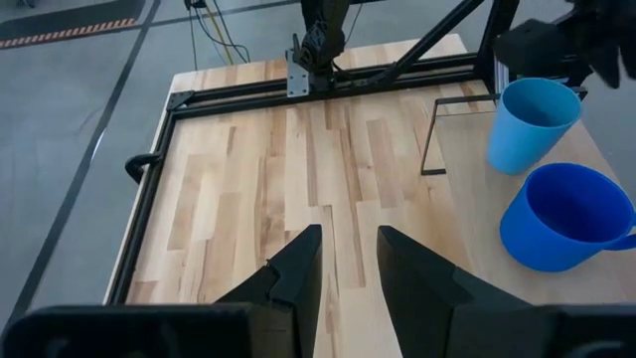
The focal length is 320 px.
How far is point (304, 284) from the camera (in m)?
0.067
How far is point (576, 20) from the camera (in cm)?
28.9
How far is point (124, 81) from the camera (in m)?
2.576
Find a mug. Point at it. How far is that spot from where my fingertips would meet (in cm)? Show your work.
Where the fingertips would meet: pixel (350, 239), depth ≈ 11.0 cm
Mug: pixel (571, 213), depth ≈ 33.9 cm
Forward = object depth − fingertip depth = 33.9 − 11.0 = 22.9 cm
Right of the fingertips ≈ 25.7 cm
Down from the fingertips ≈ 1.3 cm
Distance = √(forward² + right² + down²) = √(22.9² + 25.7² + 1.3²) = 34.4 cm
